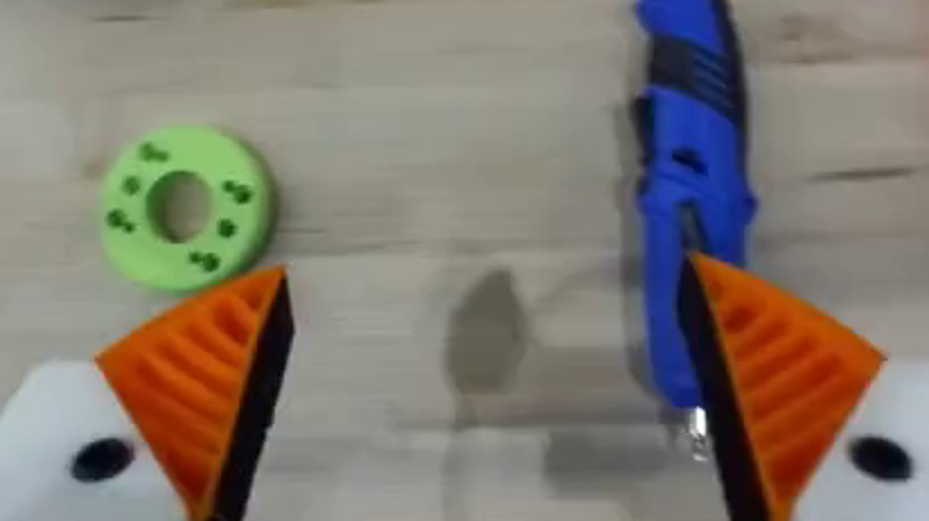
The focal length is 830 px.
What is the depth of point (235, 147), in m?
0.430
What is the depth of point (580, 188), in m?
0.428
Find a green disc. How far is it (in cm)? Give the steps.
Pixel: (188, 265)
Edge pixels: (102, 208), (273, 208)
Size in the image = 273 - 102 = 171 px
Actual size ≈ 9.1 cm
Distance from the camera = focal length · actual size / size in the image = 830 · 9.1 / 171 = 44.2 cm
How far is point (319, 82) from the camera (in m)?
0.448
